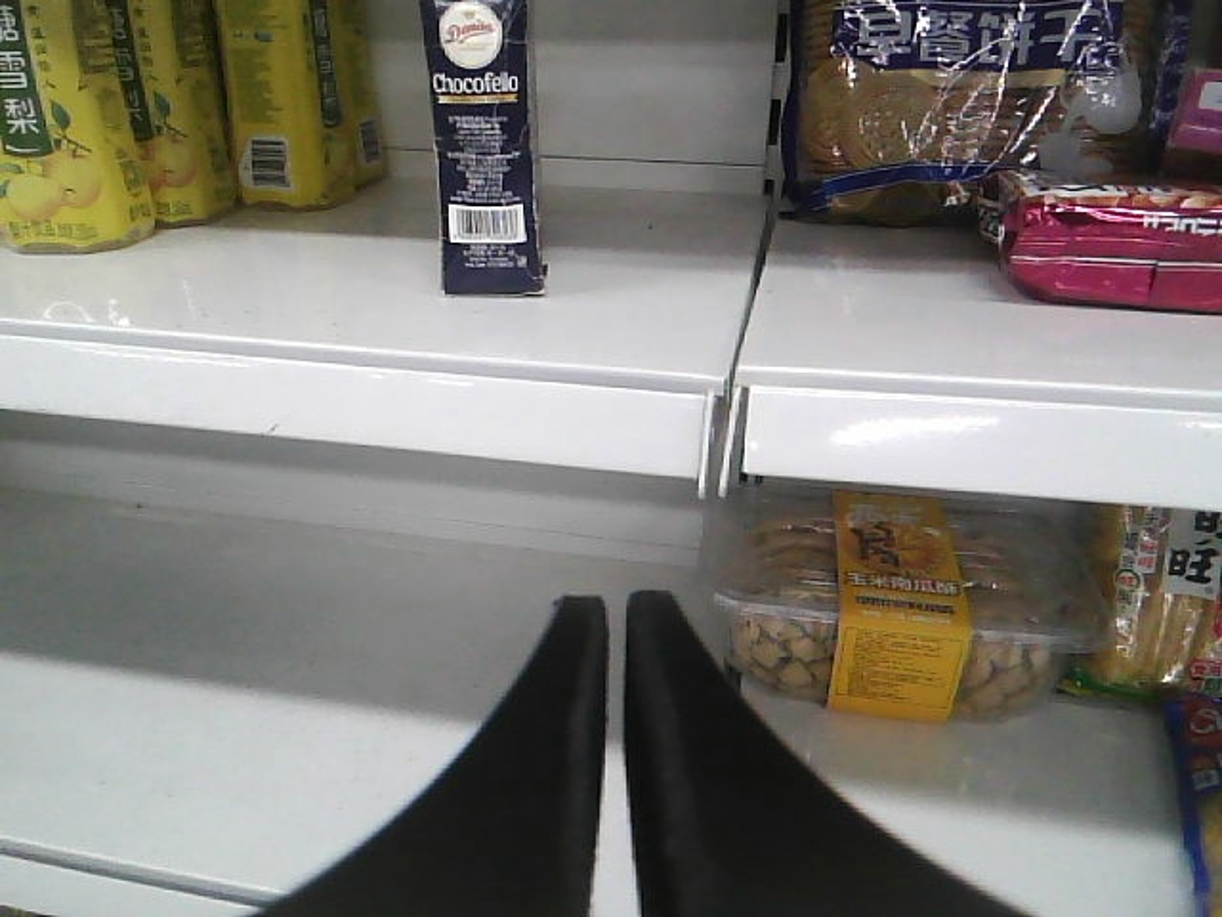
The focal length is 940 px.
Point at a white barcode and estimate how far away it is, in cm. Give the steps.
Location: (472, 224)
Endpoints: (449, 223), (524, 223)
Size in pixels = 524 - 449 = 75 px
Physical size ≈ 3.0 cm
Depth = focal length × physical size / size in pixels = 940 × 3.0 / 75 = 37.6 cm
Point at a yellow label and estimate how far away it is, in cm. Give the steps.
Location: (905, 616)
Endpoints: (843, 605), (969, 608)
Size in pixels = √((969 - 843)² + (608 - 605)²) = 126 px
Physical size ≈ 7.1 cm
Depth = focal length × physical size / size in pixels = 940 × 7.1 / 126 = 53.0 cm
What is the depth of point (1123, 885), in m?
0.48
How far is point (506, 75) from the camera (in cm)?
36.0
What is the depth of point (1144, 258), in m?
0.35
